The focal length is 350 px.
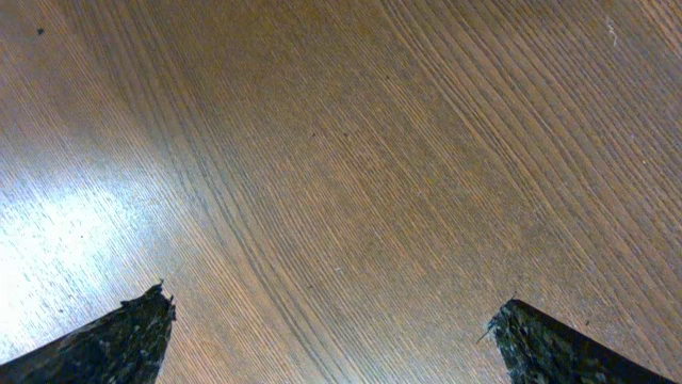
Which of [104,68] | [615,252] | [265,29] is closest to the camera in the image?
[615,252]

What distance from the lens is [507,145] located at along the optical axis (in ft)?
0.651

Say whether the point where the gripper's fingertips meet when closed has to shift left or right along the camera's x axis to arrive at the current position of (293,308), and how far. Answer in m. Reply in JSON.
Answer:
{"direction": "left", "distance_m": 0.030}

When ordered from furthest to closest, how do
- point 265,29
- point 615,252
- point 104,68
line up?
point 104,68 → point 265,29 → point 615,252

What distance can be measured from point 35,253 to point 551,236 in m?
0.355

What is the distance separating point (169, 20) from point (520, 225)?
260 mm

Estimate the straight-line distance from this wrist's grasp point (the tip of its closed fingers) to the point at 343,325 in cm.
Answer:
13.3

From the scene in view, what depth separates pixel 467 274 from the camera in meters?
0.204

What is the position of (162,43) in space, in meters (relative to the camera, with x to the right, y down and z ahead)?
(-0.122, -0.102, 0.234)

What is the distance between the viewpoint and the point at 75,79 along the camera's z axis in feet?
0.810

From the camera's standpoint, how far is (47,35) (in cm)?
25.0

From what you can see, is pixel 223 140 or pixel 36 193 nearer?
pixel 223 140

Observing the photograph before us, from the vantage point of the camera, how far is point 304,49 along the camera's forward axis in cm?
21.7

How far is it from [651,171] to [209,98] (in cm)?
26.5

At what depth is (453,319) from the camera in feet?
0.677

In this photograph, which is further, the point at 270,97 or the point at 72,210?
the point at 72,210

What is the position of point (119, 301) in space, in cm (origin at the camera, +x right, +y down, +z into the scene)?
(-15.9, 7.8, 24.6)

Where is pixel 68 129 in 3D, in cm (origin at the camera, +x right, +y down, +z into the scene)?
(-19.8, -4.6, 24.9)

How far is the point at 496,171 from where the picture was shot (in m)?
0.200

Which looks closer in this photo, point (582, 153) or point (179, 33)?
point (582, 153)

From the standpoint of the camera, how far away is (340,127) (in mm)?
215

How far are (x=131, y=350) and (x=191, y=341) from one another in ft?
0.599

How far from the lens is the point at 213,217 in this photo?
23.1cm

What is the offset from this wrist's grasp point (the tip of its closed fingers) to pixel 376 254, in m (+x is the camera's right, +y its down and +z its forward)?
(0.022, 0.004, 0.118)

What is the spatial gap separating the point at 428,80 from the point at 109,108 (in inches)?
8.65

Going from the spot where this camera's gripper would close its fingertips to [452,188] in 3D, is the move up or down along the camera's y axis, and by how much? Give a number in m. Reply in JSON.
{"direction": "up", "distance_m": 0.036}

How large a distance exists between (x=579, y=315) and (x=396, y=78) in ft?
0.564
